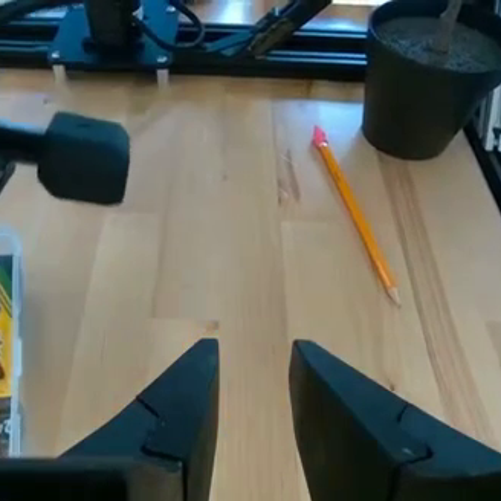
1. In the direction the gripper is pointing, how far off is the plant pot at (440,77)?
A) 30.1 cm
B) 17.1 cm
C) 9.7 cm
A)
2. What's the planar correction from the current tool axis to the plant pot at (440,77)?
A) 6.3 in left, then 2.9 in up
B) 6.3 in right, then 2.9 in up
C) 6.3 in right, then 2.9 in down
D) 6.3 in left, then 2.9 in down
B)
